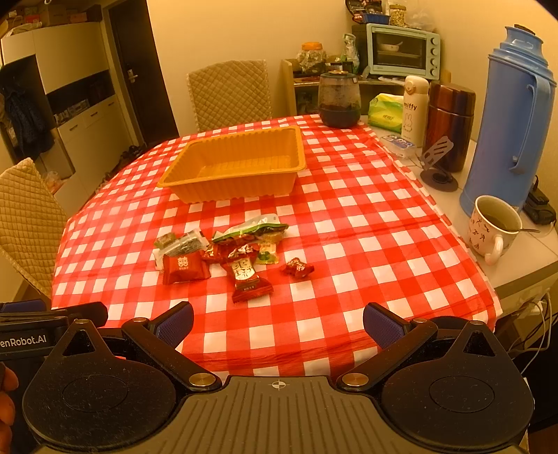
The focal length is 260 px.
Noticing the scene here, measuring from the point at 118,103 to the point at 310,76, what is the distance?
2.635 metres

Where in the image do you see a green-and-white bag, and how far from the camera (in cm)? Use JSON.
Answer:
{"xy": [253, 227], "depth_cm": 37.6}

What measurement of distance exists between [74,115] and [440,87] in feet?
9.923

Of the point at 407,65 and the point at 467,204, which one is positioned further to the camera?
the point at 407,65

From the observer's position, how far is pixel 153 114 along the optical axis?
2.786 meters

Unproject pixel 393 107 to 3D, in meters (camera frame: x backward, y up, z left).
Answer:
(-0.633, 0.386, -0.333)

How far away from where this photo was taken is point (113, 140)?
243.0 cm

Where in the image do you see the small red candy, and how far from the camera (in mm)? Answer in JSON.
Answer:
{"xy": [298, 268], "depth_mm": 323}

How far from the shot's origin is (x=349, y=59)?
3.760ft

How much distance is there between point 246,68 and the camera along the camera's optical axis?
3.732 feet

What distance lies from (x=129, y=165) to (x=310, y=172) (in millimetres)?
582

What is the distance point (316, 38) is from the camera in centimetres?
117.9

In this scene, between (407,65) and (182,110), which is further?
(182,110)

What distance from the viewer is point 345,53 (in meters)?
1.195

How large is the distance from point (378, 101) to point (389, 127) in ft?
0.296

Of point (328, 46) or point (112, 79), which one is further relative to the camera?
point (112, 79)

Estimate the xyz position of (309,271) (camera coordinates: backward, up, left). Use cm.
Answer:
(-32.5, -3.8, -3.8)

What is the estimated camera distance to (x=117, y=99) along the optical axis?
2.391 meters

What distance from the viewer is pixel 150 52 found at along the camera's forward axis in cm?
222.5
